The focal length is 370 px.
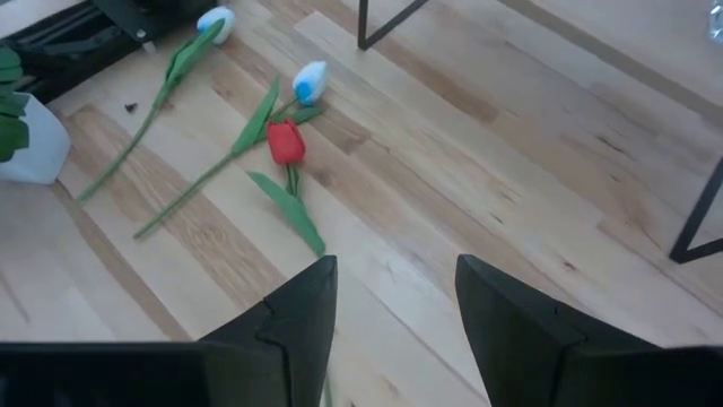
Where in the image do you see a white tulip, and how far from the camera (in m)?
(310, 78), 0.392 m

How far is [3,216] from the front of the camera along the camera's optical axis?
353 mm

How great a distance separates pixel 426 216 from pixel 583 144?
20.2cm

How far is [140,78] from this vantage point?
0.426 meters

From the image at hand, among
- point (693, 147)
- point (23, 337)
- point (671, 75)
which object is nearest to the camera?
point (671, 75)

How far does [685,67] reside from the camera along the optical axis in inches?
9.94

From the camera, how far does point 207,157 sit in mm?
385

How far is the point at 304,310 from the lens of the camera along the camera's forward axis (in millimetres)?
70

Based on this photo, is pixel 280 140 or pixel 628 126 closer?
pixel 280 140

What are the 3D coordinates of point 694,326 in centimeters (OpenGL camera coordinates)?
(29.6, -10.8, -32.7)

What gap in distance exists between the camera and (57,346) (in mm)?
36

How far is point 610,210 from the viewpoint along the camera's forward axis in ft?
1.220

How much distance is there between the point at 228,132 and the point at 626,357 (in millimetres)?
407

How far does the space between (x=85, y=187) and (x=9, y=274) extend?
0.320 feet

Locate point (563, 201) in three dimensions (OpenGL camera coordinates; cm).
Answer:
(20.4, 0.4, -37.5)

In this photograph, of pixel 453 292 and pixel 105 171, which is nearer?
pixel 453 292

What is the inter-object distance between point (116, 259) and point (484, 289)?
0.361 metres

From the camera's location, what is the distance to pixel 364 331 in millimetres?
318
